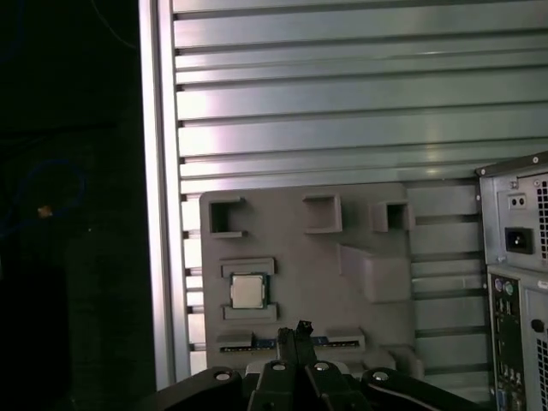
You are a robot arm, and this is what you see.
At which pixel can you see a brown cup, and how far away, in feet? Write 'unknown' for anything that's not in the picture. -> unknown
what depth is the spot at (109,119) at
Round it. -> 4 ft
